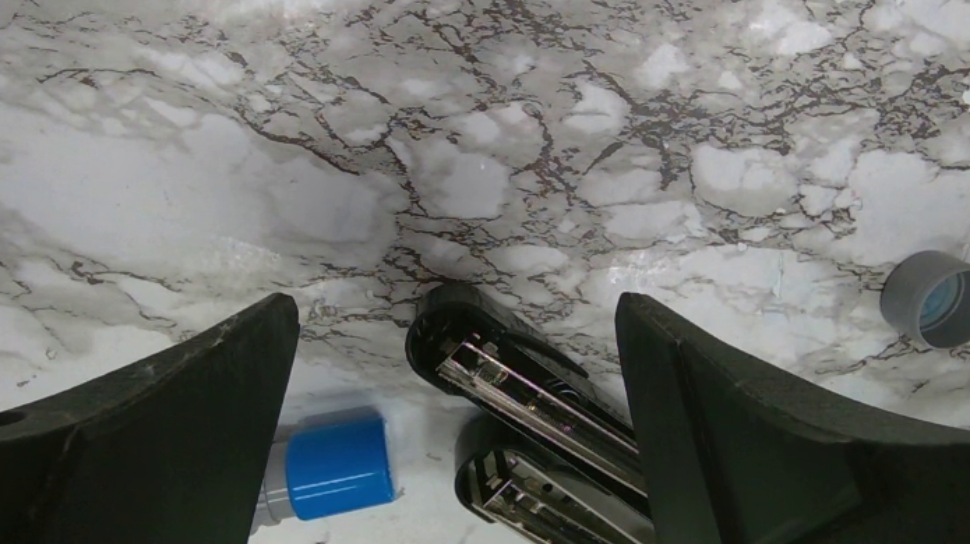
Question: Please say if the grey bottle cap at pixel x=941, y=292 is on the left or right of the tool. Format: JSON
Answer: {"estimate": "right"}

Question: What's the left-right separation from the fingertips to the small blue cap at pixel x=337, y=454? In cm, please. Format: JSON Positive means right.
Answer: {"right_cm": -4.0}

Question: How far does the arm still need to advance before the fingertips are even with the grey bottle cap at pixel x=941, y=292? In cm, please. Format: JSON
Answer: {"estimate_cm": 4.3}

